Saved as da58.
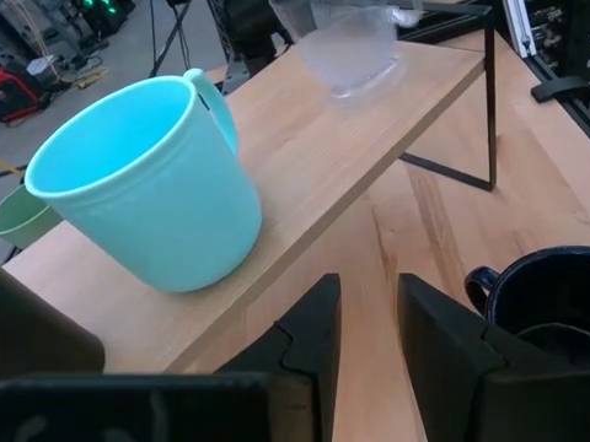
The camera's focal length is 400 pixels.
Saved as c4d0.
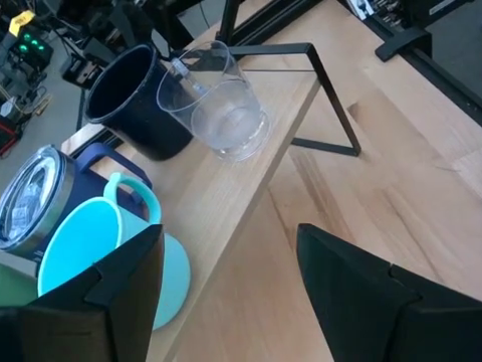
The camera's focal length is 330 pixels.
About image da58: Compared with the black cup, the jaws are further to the left in the image.
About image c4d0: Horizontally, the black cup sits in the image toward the left.
